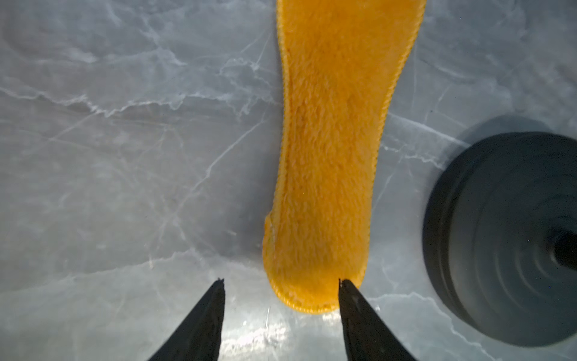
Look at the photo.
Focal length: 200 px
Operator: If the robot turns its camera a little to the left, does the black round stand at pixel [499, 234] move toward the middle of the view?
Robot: no
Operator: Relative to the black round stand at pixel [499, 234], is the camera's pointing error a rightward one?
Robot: no
